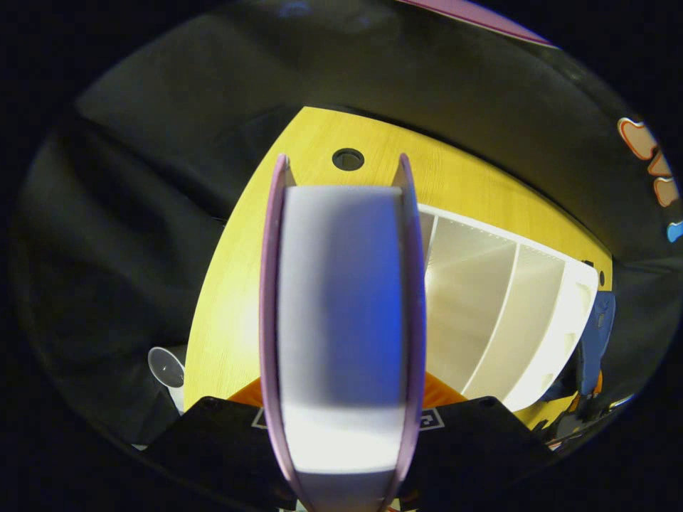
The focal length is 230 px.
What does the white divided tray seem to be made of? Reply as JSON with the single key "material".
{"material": "plastic"}
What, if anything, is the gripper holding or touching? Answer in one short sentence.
It seems to be holding a white object with thin pinkish-purple edges on both sides.
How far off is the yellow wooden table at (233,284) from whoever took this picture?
Around 12.6 inches.
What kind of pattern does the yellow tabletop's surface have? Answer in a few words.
Light wood grain
